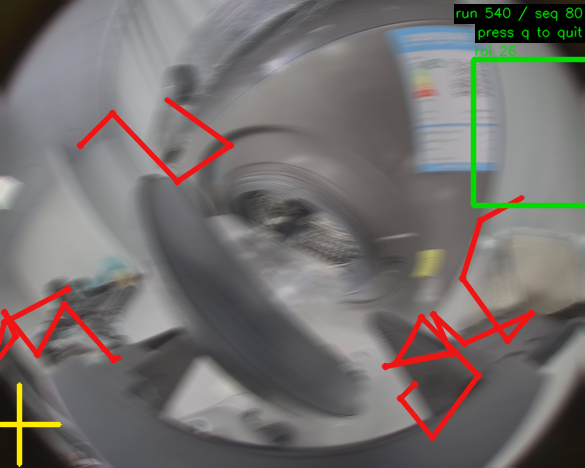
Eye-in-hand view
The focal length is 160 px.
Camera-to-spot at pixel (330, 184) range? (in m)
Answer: 0.173
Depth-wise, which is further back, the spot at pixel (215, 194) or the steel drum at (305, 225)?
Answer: steel drum at (305, 225)
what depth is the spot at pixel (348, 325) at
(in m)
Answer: 0.495
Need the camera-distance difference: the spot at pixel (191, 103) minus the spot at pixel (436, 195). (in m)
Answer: 0.041
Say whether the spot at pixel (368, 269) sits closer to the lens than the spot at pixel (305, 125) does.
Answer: No.
